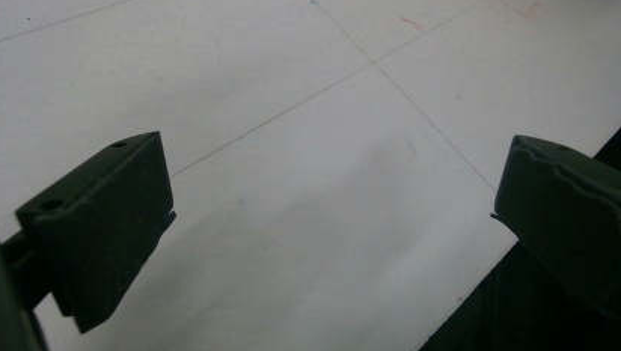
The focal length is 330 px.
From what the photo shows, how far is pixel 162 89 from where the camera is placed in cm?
14.2

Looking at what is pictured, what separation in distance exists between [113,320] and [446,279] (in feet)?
0.397

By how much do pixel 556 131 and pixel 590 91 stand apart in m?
0.045

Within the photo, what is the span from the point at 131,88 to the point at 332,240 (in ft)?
0.348

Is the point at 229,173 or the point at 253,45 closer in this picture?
the point at 229,173

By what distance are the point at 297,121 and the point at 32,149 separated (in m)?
0.102

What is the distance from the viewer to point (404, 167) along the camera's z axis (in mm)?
147

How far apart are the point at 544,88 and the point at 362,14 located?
4.42 inches

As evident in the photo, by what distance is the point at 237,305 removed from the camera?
0.373 ft

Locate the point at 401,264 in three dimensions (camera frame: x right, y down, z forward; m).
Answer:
(0.036, 0.035, 0.129)

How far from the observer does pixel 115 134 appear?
13.0 cm

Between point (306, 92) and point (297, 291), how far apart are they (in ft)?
0.290

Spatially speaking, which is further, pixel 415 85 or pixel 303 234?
pixel 415 85

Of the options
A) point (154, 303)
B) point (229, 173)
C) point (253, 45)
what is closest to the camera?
point (154, 303)

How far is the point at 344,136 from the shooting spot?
14.8 centimetres

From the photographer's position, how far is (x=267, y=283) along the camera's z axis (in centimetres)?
11.8

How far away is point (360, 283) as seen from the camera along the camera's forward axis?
4.86 inches

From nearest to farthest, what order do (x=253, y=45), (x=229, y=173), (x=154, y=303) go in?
(x=154, y=303) → (x=229, y=173) → (x=253, y=45)

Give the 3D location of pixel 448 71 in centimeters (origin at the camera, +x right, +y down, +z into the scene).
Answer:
(7.5, -5.6, 17.5)

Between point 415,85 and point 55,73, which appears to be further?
point 415,85

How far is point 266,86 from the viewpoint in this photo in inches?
5.97

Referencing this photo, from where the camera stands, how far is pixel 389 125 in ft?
0.507

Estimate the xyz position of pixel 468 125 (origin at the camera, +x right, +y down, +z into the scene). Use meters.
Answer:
(0.079, -0.025, 0.163)
